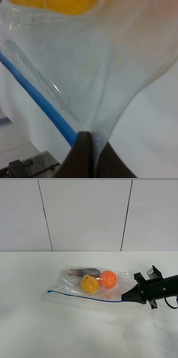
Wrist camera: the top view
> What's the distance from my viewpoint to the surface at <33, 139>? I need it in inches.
19.8 inches
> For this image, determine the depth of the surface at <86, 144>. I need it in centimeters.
9.9 centimeters
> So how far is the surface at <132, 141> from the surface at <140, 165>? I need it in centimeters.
2.1 centimeters
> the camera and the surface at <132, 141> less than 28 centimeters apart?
yes
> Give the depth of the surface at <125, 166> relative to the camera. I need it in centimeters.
8.4 centimeters
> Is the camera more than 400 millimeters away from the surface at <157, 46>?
no
